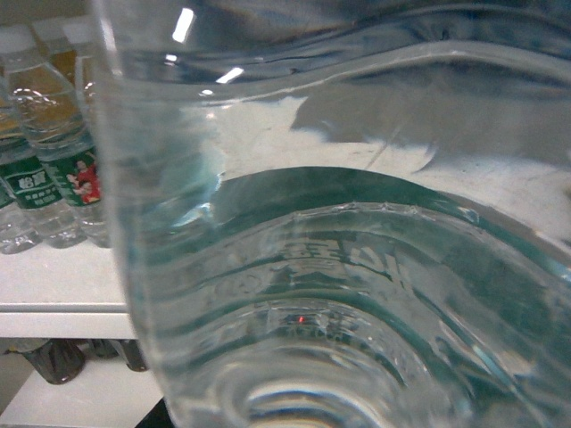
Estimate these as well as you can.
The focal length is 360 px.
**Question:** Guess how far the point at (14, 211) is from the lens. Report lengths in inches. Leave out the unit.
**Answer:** 16.1

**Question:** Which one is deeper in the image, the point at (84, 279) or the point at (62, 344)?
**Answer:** point at (62, 344)

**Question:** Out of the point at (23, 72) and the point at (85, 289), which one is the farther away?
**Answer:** point at (85, 289)

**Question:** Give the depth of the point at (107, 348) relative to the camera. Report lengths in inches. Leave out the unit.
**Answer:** 24.8

